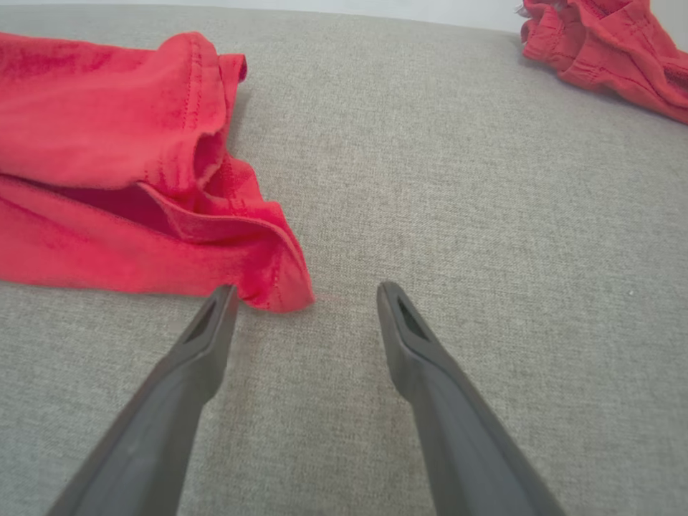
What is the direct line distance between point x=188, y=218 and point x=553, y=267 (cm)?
Around 14.5 cm

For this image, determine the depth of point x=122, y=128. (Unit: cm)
Around 14.5 cm

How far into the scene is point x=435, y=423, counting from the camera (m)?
Around 0.068 m

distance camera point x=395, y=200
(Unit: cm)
Around 16.4 cm

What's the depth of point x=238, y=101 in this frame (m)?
Around 0.205 m

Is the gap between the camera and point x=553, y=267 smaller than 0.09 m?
No

